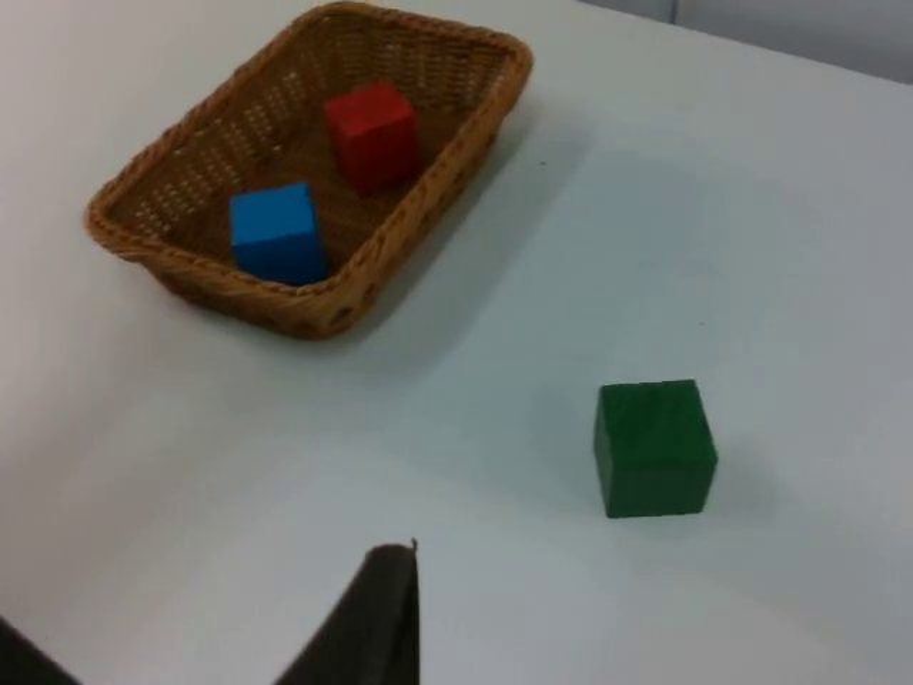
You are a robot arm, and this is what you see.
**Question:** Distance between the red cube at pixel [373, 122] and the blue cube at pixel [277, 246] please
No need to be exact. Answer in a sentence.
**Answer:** It's about 12 centimeters.

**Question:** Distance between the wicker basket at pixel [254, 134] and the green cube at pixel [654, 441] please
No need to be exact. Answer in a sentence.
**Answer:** It's about 38 centimeters.

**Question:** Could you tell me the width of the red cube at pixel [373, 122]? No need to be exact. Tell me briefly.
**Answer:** Looks like 6 centimeters.

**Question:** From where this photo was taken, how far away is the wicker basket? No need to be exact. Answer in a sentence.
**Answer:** That's 63 centimeters.

